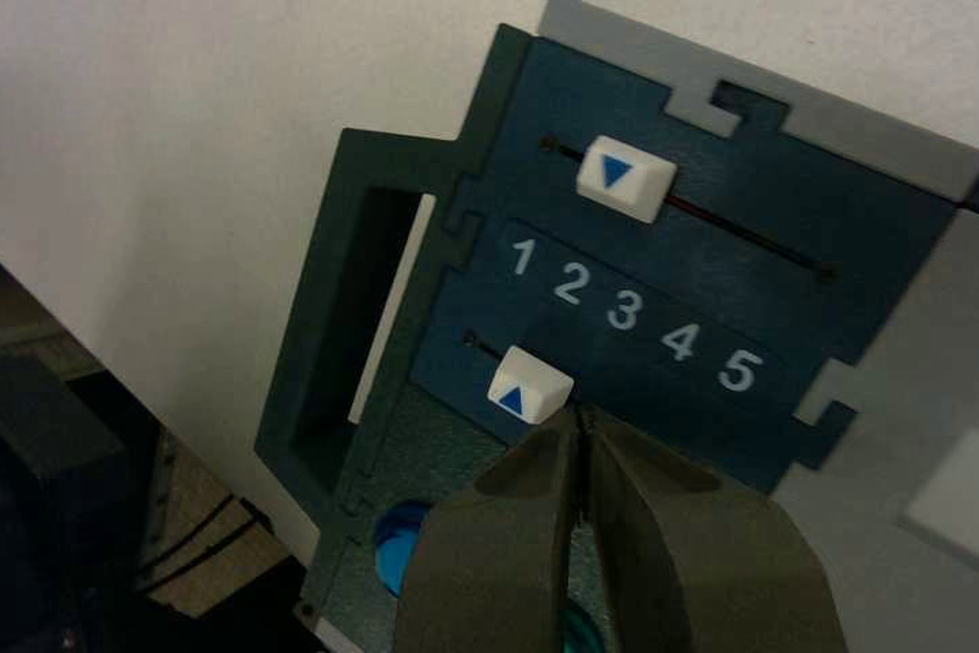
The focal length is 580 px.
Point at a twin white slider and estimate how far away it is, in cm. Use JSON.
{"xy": [626, 178], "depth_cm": 12.2}
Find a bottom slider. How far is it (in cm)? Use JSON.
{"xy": [529, 387], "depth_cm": 14.0}
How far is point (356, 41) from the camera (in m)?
0.261
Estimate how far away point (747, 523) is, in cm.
7.8
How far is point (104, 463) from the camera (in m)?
0.230
